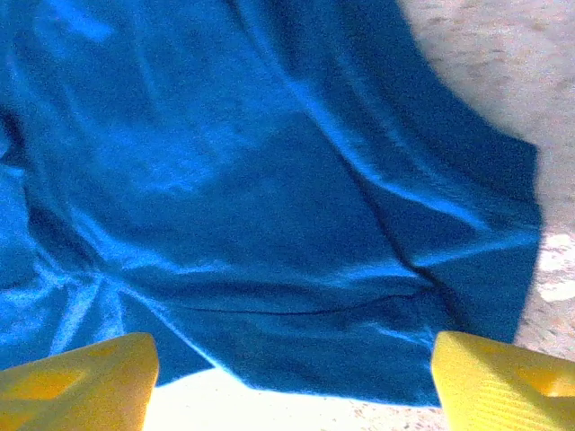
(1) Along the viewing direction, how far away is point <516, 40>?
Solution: Approximately 101 millimeters.
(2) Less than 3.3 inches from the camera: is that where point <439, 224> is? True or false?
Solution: False.
